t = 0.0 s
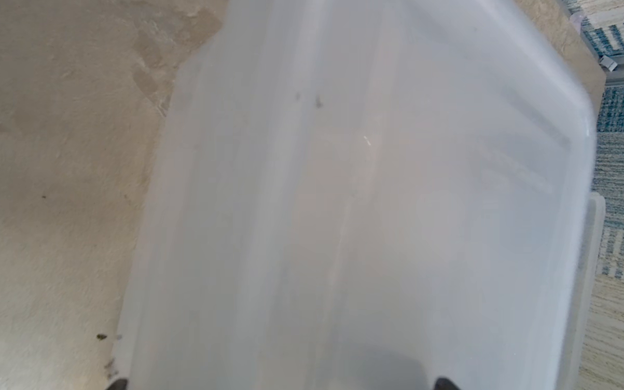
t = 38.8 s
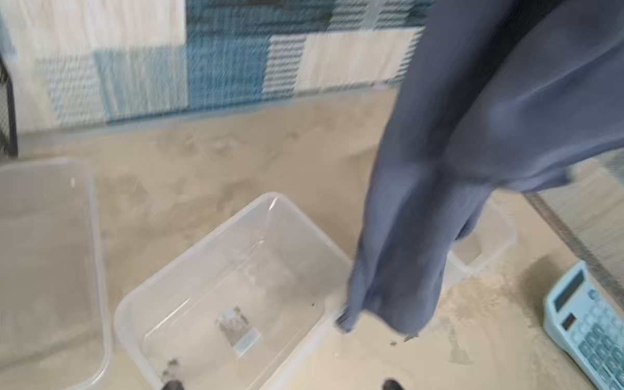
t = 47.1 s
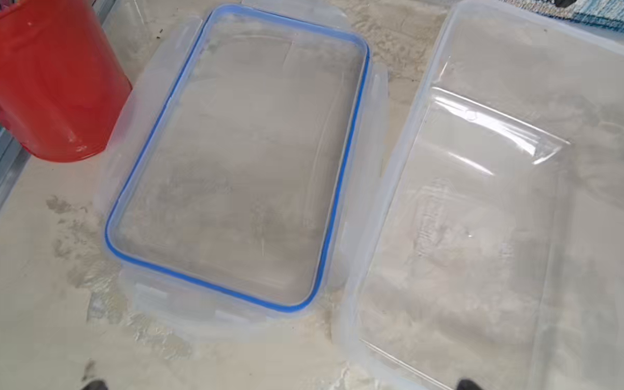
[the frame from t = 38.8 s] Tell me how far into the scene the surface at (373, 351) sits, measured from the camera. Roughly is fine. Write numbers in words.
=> four hundred thirty-one millimetres
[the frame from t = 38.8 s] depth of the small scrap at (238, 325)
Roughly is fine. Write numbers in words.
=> four hundred three millimetres
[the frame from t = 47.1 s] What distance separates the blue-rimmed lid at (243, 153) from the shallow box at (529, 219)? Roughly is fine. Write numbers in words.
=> two hundred nineteen millimetres
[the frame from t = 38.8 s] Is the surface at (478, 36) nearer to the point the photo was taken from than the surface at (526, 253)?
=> yes
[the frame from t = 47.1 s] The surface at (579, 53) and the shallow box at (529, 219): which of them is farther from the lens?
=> the surface at (579, 53)
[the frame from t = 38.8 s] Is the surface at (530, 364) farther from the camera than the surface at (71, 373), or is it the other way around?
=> the surface at (530, 364)
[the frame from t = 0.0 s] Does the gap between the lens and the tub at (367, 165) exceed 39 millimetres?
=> yes
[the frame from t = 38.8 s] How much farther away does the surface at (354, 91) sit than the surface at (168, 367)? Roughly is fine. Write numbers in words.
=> three hundred fifty-five millimetres
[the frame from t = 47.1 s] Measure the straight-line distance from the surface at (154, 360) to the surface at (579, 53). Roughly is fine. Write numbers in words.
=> four hundred twenty-three millimetres
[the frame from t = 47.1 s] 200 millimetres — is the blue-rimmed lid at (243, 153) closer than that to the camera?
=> no
